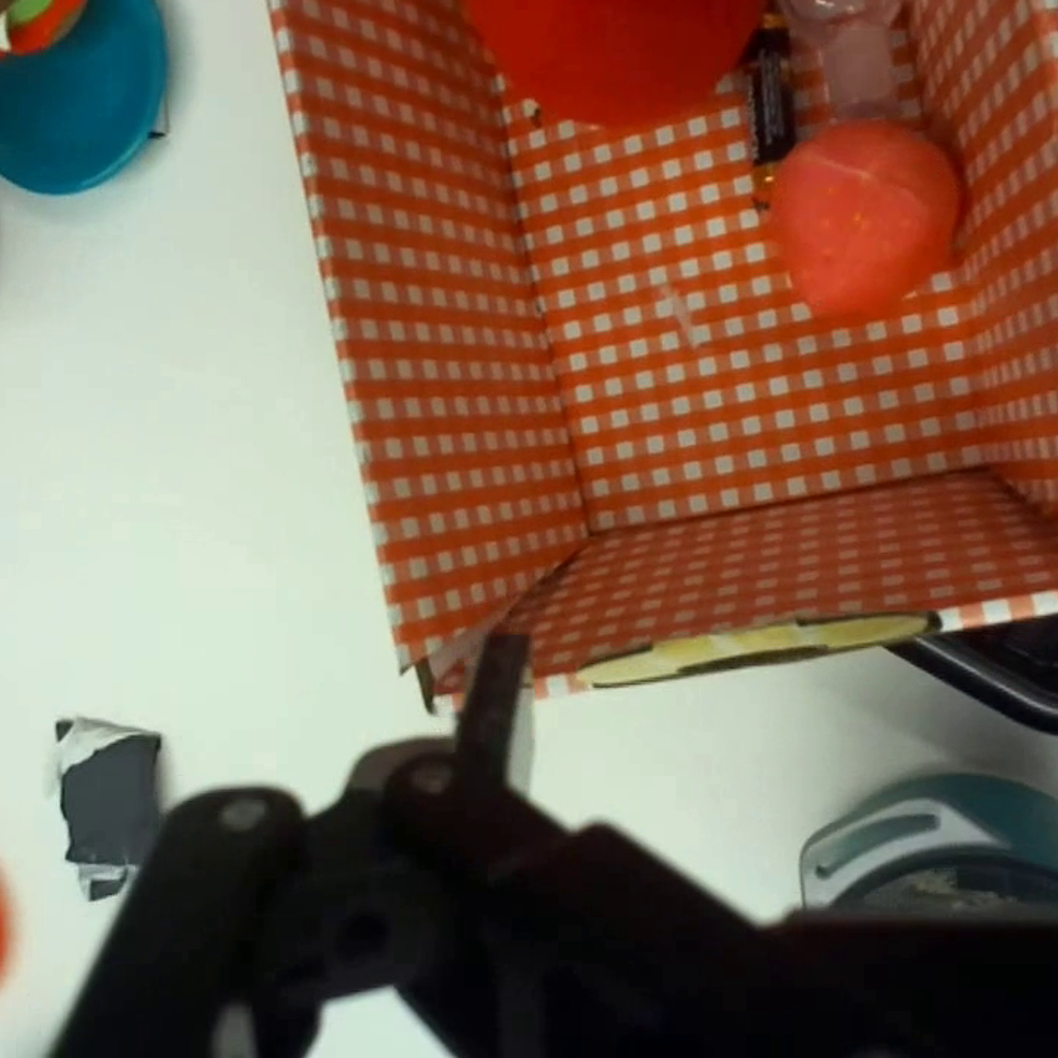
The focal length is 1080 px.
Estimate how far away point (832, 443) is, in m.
0.33
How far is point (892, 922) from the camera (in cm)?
9.7
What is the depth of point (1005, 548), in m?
0.26
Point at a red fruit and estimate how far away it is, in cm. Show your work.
Location: (870, 193)
Endpoints: (784, 256), (955, 171)
Size in pixels = √((955 - 784)² + (256 - 171)²) = 191 px
Real size ≈ 4.8 cm
Depth = focal length × real size / size in pixels = 1080 × 4.8 / 191 = 27.1 cm
